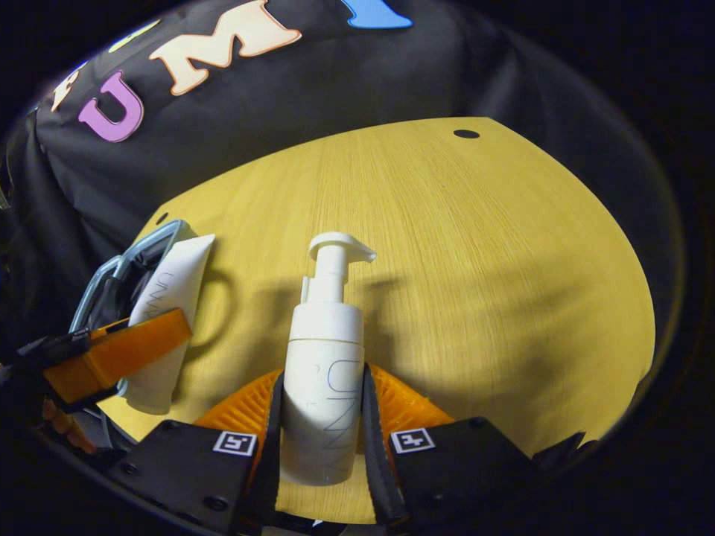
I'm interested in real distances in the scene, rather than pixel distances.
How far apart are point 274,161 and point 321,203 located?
1.045 ft

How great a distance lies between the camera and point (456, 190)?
30.2 centimetres

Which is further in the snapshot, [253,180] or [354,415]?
[253,180]

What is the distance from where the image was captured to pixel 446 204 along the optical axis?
0.951 ft

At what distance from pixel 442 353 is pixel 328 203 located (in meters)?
0.287

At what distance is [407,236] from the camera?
275mm

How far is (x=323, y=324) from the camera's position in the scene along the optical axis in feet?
0.402

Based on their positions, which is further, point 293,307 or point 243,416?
point 293,307

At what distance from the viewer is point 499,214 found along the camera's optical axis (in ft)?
0.839

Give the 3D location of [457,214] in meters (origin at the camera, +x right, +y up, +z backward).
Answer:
(0.127, 0.076, -0.275)

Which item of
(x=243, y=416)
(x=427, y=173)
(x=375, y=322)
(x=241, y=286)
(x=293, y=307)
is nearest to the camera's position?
(x=243, y=416)

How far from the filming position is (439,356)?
184 mm

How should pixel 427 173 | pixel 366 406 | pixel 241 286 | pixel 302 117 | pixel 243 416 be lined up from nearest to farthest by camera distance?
pixel 243 416 → pixel 366 406 → pixel 241 286 → pixel 427 173 → pixel 302 117

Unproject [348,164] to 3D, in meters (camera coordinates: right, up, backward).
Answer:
(-0.012, 0.227, -0.426)

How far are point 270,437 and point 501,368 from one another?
0.183m

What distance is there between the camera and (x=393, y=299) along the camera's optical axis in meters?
0.230

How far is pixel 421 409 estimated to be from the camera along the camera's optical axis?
0.305 feet

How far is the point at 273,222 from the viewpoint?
0.370 m

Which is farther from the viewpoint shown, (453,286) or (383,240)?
(383,240)

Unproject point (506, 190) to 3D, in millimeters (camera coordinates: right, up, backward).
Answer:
(216, 124, -275)

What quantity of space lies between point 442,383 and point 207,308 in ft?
1.009

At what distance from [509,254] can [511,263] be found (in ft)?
0.039

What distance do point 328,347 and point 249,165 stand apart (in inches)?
26.62
